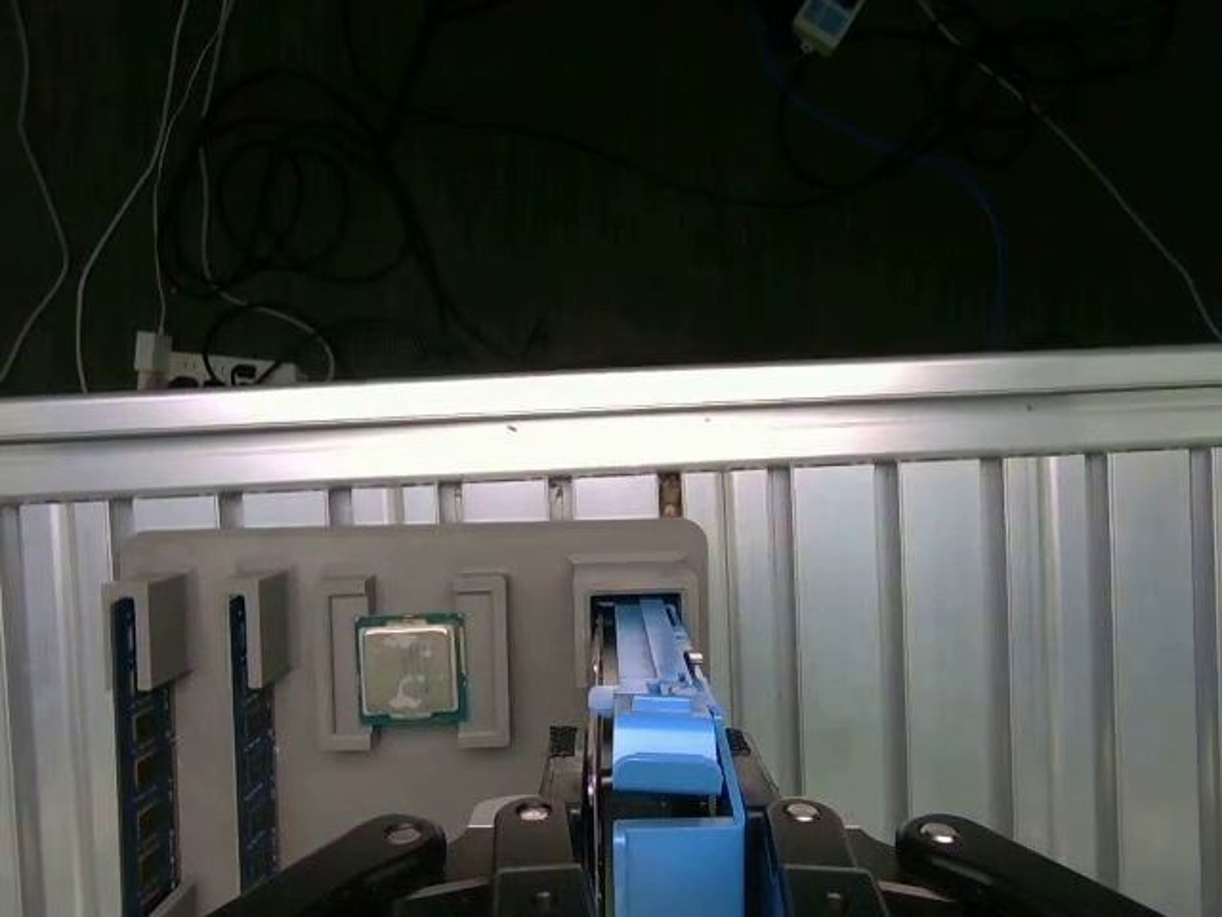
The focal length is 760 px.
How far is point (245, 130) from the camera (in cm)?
109.0
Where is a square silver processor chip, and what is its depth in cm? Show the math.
Location: (405, 654)
Endpoints: (358, 671), (460, 666)
Span in the image = √((460 - 358)² + (671 - 666)²) = 102 px
Actual span ≈ 3.4 cm
Depth = focal length × actual span / span in the image = 760 × 3.4 / 102 = 25.3 cm
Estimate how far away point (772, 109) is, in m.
1.099
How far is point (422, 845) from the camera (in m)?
0.099
